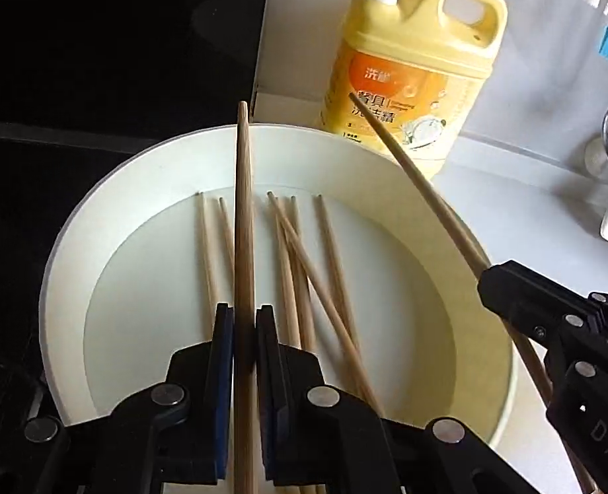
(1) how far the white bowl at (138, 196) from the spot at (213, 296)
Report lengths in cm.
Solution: 9.0
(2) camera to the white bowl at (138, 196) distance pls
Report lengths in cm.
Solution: 27.0
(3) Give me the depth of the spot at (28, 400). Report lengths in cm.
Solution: 18.1
